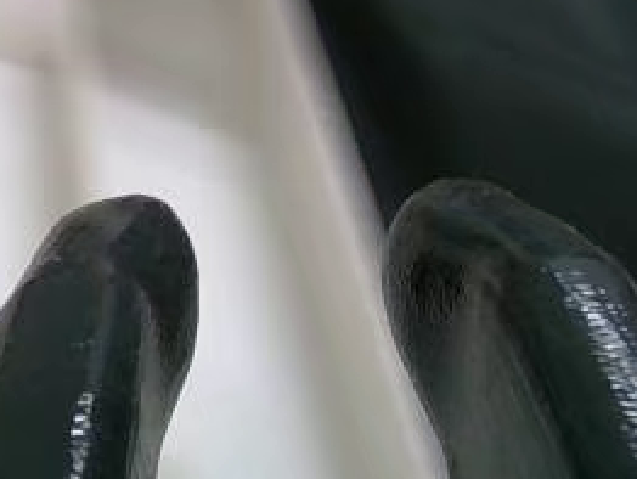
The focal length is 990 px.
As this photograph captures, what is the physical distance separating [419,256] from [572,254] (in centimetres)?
1.7

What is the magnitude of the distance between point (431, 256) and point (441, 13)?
16.7 cm

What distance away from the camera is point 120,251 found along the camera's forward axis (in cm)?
7.9

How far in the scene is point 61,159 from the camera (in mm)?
161

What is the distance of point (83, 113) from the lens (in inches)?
6.64

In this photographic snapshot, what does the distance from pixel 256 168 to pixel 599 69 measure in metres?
0.114

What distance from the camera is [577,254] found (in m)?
0.077

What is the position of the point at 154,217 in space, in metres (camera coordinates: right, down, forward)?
(-0.015, -0.002, 0.089)

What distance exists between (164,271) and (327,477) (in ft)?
0.208

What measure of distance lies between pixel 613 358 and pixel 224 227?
0.325 ft

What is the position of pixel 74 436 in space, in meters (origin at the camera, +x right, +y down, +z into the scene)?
(-0.015, 0.012, 0.062)

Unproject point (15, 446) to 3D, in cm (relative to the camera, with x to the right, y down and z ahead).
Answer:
(-1.9, 1.3, 6.1)

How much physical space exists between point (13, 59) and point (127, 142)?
28mm

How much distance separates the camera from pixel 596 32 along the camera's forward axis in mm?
256

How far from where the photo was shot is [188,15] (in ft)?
0.618

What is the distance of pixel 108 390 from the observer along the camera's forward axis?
6.6cm

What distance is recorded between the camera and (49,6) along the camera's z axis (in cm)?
17.7

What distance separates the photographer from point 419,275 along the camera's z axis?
0.295 feet
